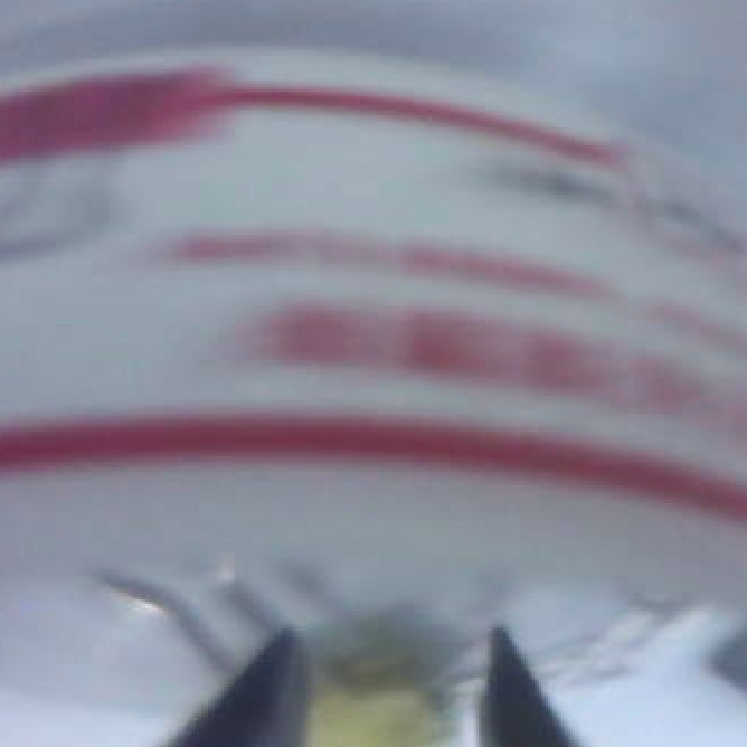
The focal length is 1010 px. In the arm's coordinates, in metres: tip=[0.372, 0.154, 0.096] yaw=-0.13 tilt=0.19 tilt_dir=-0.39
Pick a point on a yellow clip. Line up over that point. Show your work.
Yellow clip: at (354, 723)
Where the gripper would land: (396, 572)
Gap right in the picture ≈ -0.006 m
Gap up in the picture ≈ -0.029 m
Picture right, in the arm's axes = (cos(yaw), sin(yaw)) = (cos(-0.13), sin(-0.13)) = (0.992, -0.130)
Picture up, in the arm's axes = (-sin(yaw), cos(yaw)) = (0.130, 0.992)
Move = gap right * picture right + gap up * picture up = -0.006 * (0.992, -0.130) + (-0.029) * (0.130, 0.992) = (-0.010, -0.028) m
New position = tip + move = (0.372, 0.154) + (-0.010, -0.028) = (0.362, 0.126) m
Length of the move = sqrt((-0.010)^2 + (-0.028)^2) = 0.030 m
Already lined up (within 0.02 m)? 0.030 >= 0.02, so no
